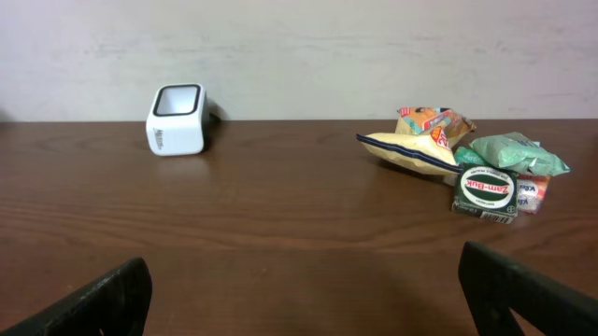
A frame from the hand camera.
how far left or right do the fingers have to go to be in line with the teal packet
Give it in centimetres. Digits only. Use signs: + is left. -24.3
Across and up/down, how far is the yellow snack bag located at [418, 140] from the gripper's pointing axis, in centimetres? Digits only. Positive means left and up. [-15.1, -5.7]
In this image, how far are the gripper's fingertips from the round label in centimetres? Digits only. 32.8
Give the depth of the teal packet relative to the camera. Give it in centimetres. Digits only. 33.4
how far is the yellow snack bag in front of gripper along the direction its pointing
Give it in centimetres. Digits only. 29.0
